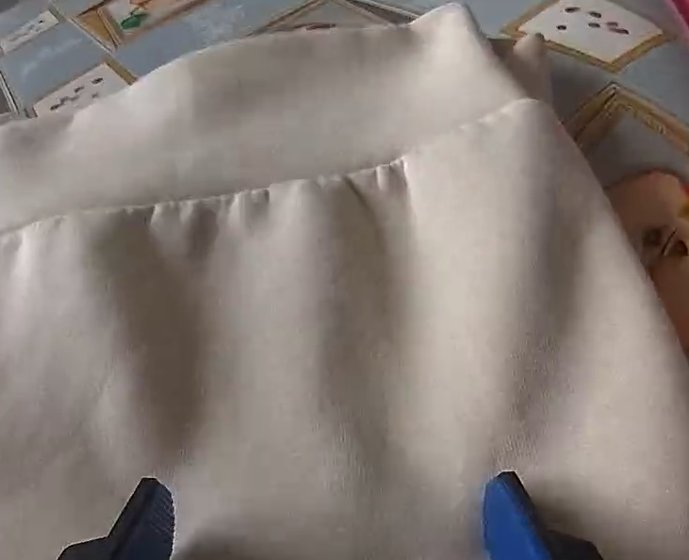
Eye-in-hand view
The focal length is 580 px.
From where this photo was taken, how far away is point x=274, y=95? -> 214 mm
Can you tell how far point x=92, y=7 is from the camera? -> 403 mm
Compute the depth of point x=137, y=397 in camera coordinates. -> 138 mm
